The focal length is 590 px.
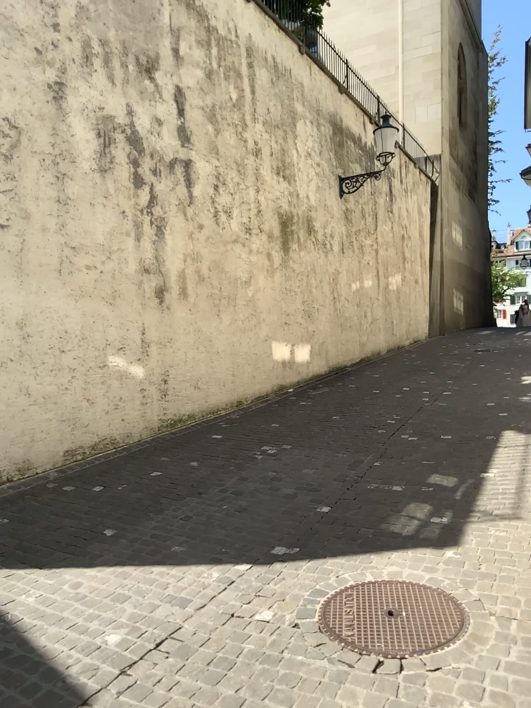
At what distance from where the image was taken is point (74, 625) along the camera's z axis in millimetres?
2912

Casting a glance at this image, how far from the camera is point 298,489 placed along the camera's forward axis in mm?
4828

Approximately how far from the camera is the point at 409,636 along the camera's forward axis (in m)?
2.74

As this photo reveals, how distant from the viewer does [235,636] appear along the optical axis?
2814mm

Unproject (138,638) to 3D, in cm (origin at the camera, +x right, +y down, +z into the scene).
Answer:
(-61, 137, 281)

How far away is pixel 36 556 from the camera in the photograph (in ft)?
12.0

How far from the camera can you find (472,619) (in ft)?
9.36

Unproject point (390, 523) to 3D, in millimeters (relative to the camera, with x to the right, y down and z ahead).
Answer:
(859, 1190, 4105)

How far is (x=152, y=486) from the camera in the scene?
4.91 meters

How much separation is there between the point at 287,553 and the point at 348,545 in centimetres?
41

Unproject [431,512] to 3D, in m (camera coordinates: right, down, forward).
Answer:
(1.18, 1.14, 4.22)

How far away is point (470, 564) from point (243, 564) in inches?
53.4

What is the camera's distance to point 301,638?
276cm

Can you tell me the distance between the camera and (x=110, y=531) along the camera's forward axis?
409cm
